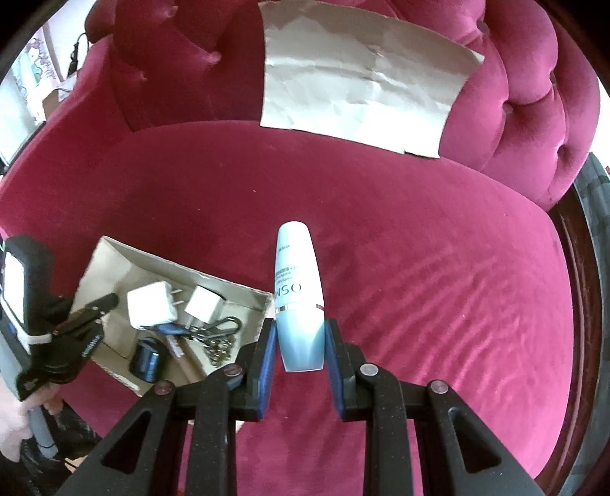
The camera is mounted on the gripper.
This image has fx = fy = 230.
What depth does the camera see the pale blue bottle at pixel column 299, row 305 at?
Looks like 11.6 centimeters.

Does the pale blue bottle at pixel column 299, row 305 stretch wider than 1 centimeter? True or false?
True.

